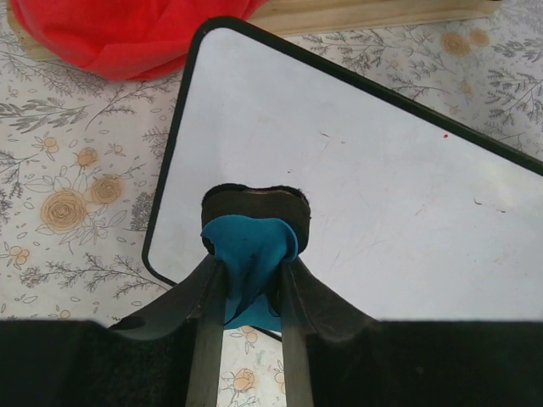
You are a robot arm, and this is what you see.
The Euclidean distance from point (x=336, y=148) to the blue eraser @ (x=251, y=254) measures 10.7 centimeters.
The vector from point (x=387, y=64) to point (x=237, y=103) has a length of 30.4 centimeters.
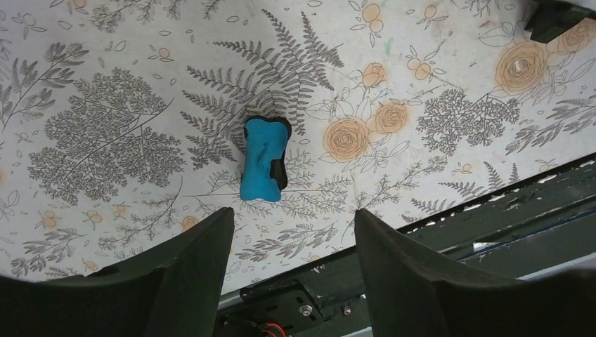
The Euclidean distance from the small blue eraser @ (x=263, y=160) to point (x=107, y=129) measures 13.6 centimeters.
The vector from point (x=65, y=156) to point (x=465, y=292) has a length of 31.8 centimeters.
